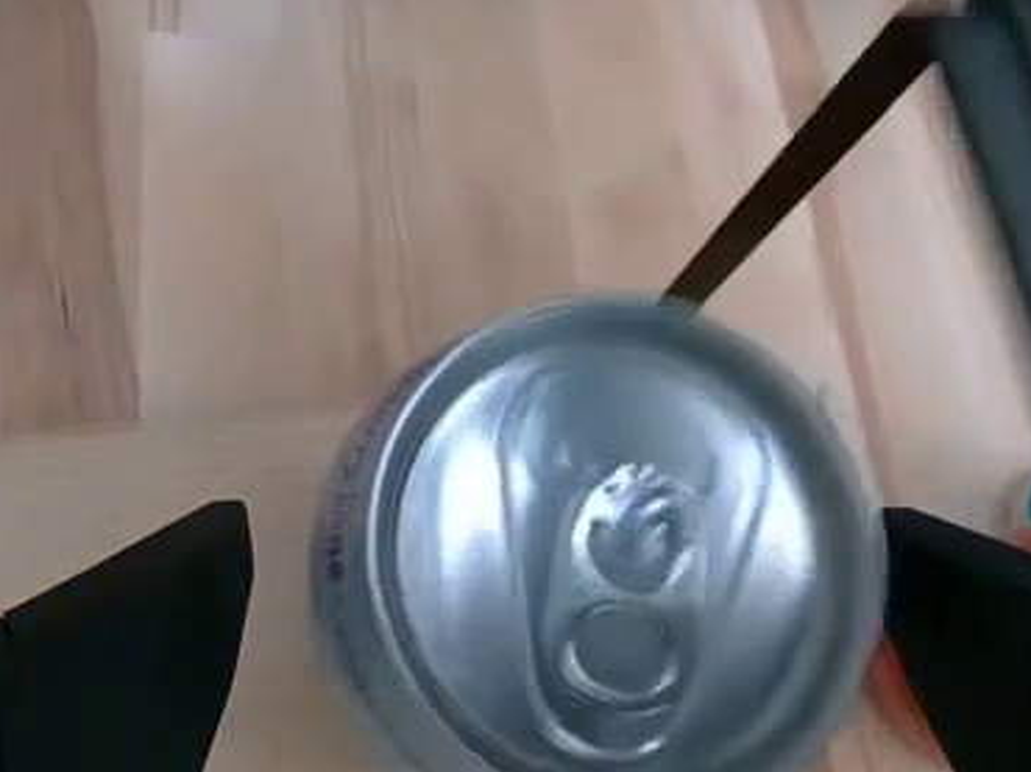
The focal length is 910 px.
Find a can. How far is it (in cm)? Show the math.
Location: (597, 567)
Opposite edges: (360, 725), (830, 431)
Span in pixels = √((830 - 360)² + (725 - 431)²) = 554 px
Real span ≈ 6.0 cm
Depth = focal length × real span / span in pixels = 910 × 6.0 / 554 = 9.9 cm
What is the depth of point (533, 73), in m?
0.318
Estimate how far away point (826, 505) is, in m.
0.098
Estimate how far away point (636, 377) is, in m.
0.100
